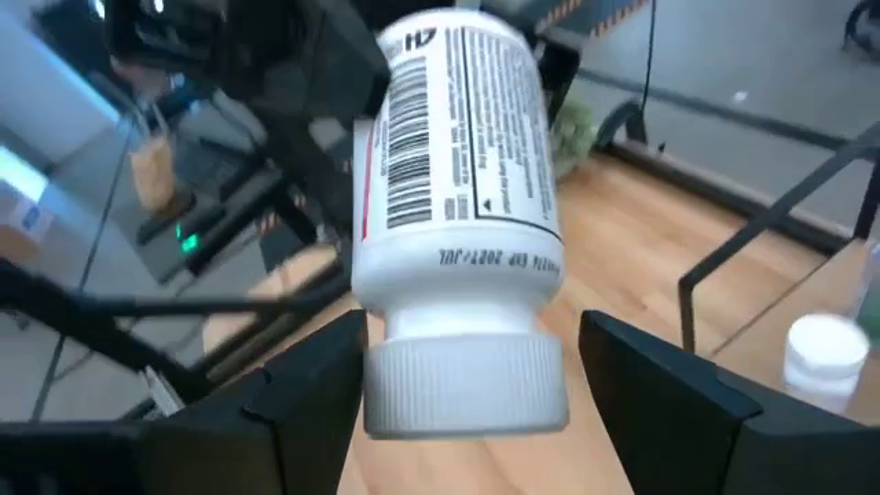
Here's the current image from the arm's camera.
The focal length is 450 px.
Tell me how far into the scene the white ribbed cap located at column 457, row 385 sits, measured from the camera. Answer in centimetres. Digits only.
8.2

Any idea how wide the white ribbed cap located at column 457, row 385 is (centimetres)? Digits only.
1.8

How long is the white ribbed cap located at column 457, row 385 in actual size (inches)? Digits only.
1.6

